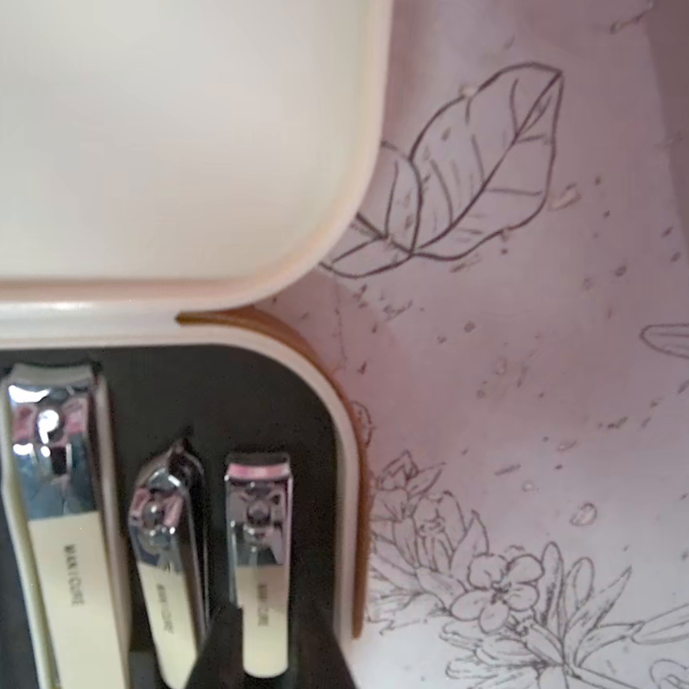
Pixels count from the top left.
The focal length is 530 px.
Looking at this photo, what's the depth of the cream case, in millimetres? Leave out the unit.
80
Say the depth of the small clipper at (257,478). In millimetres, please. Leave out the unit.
101
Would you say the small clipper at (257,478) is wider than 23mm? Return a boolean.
false
